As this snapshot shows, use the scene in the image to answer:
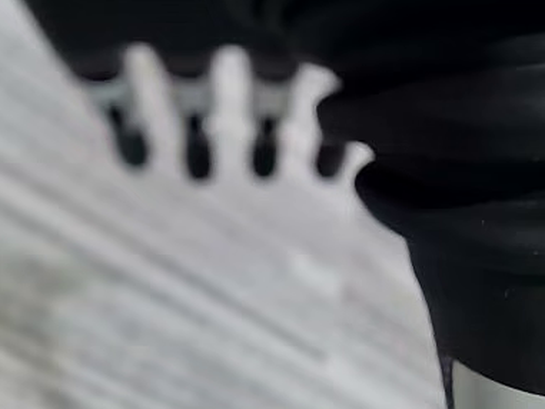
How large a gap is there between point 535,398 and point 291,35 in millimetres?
87

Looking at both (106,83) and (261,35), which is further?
(106,83)

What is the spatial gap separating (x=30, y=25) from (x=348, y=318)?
353 millimetres

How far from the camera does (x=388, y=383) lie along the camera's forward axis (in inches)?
15.26

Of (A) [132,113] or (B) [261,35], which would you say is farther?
(A) [132,113]

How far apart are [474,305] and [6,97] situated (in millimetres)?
344

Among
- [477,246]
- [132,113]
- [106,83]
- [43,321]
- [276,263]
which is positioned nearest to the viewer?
[477,246]

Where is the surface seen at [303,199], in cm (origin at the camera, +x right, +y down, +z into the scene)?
(2.9, -0.4, 42.8)

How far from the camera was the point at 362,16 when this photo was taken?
72 millimetres

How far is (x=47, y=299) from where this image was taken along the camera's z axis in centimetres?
28.0

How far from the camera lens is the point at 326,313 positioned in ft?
1.26

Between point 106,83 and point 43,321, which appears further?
point 43,321

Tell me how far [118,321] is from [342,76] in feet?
0.86

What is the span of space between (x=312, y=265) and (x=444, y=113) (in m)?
0.34

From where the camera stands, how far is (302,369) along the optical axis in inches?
13.77

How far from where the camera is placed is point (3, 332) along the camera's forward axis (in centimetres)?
25.9

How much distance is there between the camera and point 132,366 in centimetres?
28.7

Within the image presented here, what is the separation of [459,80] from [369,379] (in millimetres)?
357

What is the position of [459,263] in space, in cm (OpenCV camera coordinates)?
(3.5, 1.2, 8.6)

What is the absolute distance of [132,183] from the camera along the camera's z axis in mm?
346

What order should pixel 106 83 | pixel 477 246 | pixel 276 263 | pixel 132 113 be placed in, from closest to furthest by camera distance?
pixel 477 246 → pixel 106 83 → pixel 132 113 → pixel 276 263

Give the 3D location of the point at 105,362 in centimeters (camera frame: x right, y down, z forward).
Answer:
(-11.0, 10.4, 28.0)

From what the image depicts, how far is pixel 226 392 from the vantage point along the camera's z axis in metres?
0.31
